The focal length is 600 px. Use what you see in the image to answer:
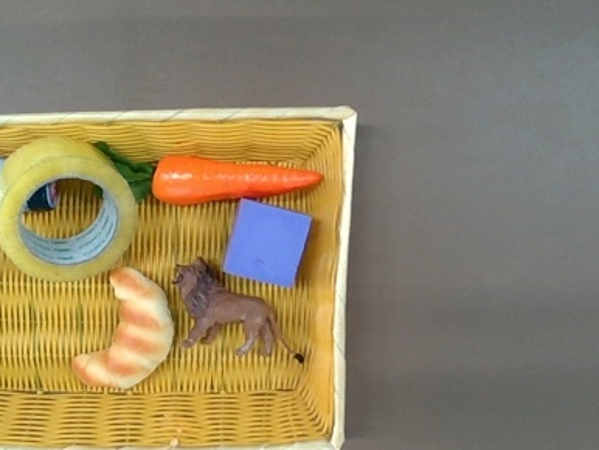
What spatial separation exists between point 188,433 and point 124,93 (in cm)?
31.0

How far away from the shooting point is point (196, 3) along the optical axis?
1.778 ft

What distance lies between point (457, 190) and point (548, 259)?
111mm

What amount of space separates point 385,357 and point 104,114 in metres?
0.337

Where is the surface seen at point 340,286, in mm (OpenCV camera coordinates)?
(33, 51, 502)

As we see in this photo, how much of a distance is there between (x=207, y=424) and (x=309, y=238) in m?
0.192

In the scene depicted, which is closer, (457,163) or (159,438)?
(159,438)

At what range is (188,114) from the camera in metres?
0.485

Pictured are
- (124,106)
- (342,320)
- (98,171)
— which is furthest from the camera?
(124,106)

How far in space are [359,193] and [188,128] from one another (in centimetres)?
16.9

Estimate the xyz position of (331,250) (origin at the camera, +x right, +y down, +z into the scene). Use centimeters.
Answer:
(2.6, 2.2, 51.2)

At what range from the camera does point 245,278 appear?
54.4 cm

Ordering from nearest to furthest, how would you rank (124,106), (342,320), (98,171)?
(98,171)
(342,320)
(124,106)

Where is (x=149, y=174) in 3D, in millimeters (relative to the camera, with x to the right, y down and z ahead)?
(-133, -45, 528)

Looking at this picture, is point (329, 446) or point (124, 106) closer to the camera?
point (329, 446)

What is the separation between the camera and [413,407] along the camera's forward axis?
58.3cm

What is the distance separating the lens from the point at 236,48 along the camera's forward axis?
547mm

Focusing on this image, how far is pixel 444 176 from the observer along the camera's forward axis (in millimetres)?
572

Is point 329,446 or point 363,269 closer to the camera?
point 329,446

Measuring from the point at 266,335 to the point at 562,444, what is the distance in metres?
0.317

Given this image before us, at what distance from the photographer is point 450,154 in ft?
1.874

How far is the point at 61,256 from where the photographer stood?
49.0cm

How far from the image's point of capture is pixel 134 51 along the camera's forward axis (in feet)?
1.770
